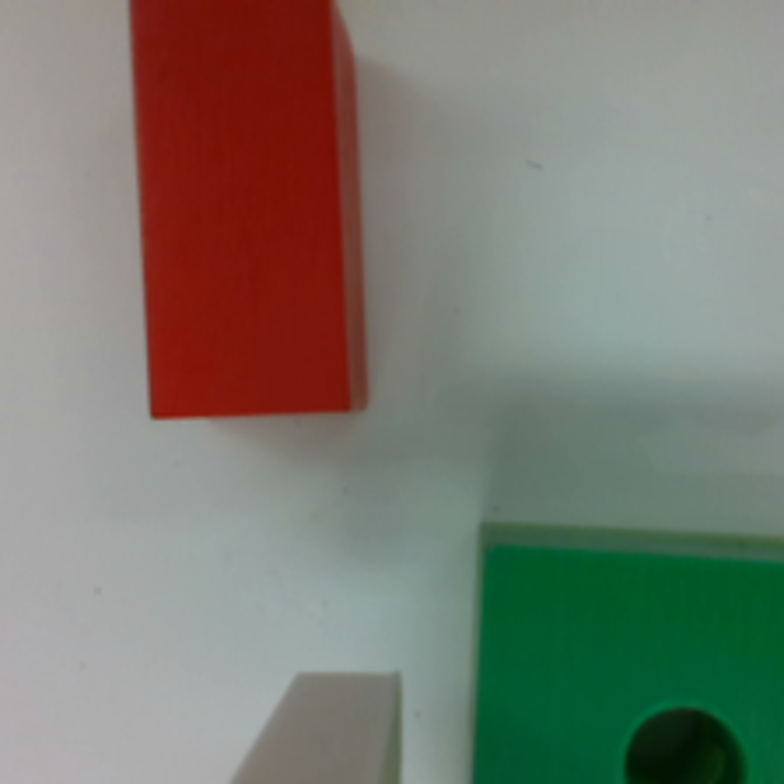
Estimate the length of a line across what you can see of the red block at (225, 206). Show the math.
Actual span ≈ 3.2 cm
Edges: (140, 210), (357, 201)
Apparent span = √((357 - 140)² + (210 - 201)²) = 217 px
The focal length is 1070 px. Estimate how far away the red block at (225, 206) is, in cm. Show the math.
Depth = focal length × actual span / apparent span = 1070 × 3.2 / 217 = 15.8 cm
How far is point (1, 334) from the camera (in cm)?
17.9
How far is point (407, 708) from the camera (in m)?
0.182
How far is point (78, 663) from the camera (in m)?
0.182
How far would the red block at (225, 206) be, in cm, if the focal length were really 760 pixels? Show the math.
Depth = focal length × actual span / apparent span = 760 × 3.2 / 217 = 11.2 cm
